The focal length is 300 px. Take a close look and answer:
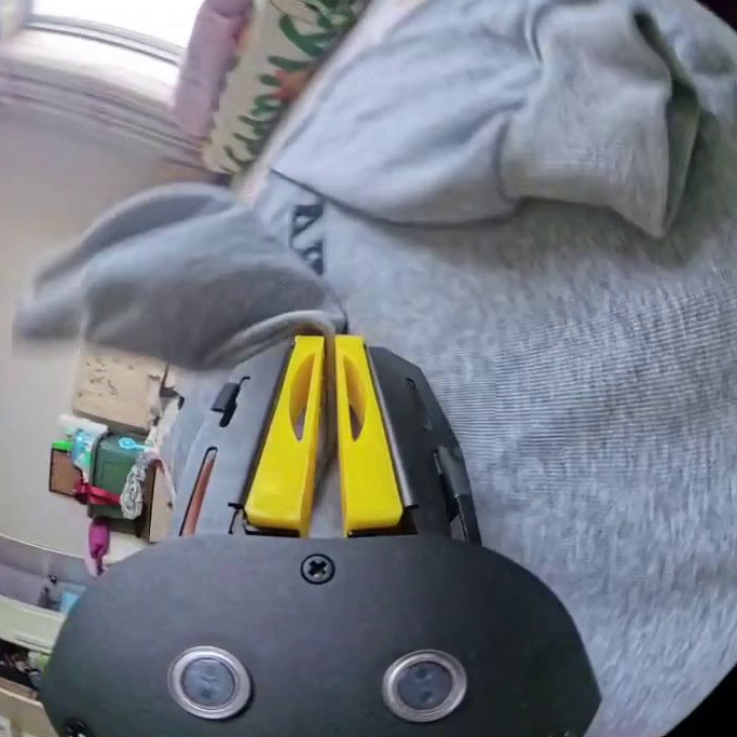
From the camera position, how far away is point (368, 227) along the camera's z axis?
26.9 cm

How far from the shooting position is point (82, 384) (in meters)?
2.064

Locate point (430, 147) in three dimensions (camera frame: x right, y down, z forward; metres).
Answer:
(0.061, -0.194, 0.223)

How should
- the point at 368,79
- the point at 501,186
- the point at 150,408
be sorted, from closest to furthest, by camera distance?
the point at 501,186, the point at 368,79, the point at 150,408

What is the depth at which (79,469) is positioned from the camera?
173.4 centimetres

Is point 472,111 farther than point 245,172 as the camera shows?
No

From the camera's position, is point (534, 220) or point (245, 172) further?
point (245, 172)

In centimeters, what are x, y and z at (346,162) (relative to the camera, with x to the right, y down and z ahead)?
(-2.2, -26.3, 33.1)

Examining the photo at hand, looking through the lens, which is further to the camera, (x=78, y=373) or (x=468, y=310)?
(x=78, y=373)

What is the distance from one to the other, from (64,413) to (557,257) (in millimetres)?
3572

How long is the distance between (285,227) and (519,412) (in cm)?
44.6

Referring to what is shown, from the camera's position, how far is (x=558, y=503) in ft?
0.385

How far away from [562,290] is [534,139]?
106mm

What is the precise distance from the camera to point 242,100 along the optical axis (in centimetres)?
102.9

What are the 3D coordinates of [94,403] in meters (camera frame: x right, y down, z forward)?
(-2.559, 0.414, 2.113)

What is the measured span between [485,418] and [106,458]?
9.443ft

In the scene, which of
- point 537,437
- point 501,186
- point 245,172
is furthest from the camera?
point 245,172

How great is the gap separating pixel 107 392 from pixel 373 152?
3.128 meters

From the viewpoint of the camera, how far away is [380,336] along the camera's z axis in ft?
0.752

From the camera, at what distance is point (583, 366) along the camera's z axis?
0.121 m

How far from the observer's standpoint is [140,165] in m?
2.222

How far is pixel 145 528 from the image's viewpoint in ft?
6.030

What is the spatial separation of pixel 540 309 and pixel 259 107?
165.5 cm
